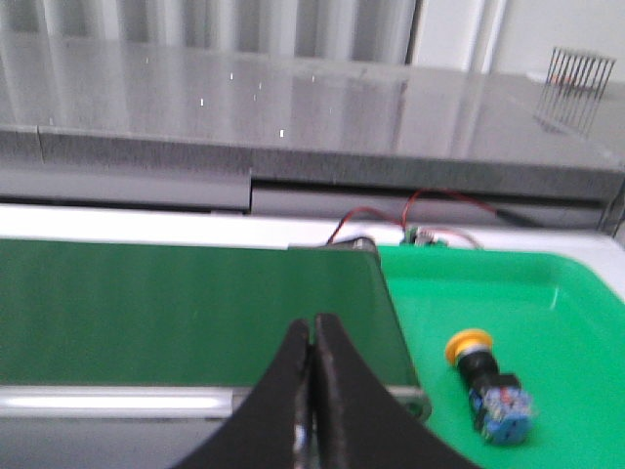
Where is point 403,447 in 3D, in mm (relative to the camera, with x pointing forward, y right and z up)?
(64, 12, -29)

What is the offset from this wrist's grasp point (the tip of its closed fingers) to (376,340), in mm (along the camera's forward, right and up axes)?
(196, 40, -44)

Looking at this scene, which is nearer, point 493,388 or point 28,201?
point 493,388

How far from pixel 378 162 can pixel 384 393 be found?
48.0 centimetres

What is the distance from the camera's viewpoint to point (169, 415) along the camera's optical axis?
10.57 inches

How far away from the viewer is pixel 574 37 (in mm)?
1113

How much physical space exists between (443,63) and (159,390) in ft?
3.419

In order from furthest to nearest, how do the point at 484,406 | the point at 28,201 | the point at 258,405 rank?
the point at 28,201
the point at 484,406
the point at 258,405

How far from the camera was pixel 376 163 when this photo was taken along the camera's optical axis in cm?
54.6

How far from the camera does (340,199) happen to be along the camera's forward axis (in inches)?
23.11

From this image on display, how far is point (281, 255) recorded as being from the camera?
1.271 ft

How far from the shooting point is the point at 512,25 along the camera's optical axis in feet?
3.569

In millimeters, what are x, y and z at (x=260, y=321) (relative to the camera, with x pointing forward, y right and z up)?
(317, -32, -65)

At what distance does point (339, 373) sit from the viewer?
0.085 meters

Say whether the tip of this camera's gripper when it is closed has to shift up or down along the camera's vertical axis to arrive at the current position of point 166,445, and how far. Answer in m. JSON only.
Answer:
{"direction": "down", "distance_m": 0.098}

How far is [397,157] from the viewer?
1.784 feet

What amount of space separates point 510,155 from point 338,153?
209 mm

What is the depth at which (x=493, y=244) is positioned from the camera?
568 millimetres

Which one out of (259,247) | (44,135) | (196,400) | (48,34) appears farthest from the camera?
(48,34)

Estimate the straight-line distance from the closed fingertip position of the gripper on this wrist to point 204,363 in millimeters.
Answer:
184

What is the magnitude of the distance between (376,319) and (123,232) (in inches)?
12.76

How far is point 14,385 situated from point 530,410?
1.018 ft

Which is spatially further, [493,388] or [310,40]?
[310,40]

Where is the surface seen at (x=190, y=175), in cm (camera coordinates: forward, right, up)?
(54.8, -13.5, 5.4)

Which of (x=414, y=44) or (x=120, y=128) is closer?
(x=120, y=128)

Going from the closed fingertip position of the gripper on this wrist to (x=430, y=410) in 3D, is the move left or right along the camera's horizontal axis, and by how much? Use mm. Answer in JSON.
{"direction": "right", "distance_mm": 67}

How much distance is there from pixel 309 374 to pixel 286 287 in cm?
26.7
